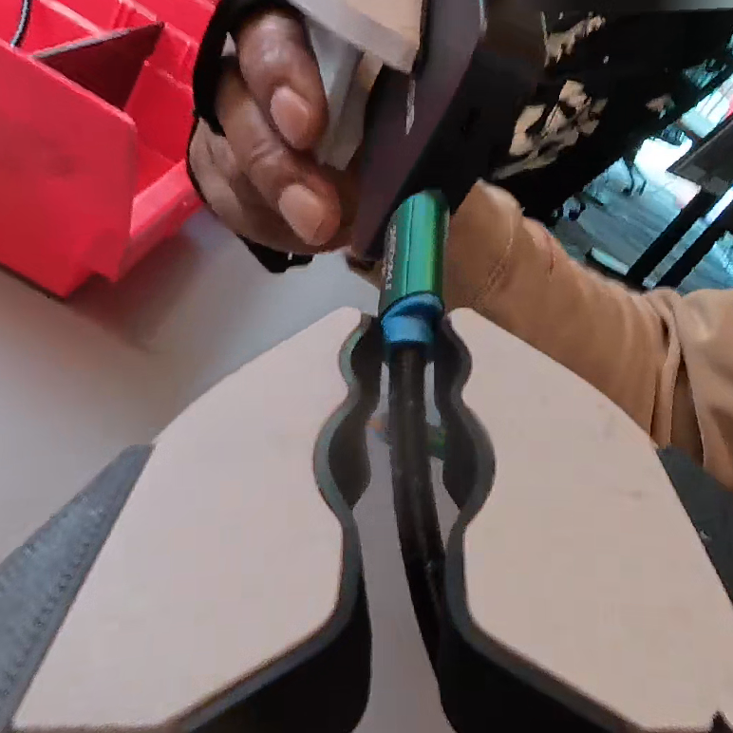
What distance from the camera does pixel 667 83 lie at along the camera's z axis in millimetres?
1091

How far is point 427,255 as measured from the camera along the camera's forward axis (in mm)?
133

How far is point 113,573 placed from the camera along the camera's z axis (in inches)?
3.09

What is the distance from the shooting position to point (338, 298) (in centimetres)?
50.8

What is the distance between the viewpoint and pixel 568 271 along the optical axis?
40.6 cm
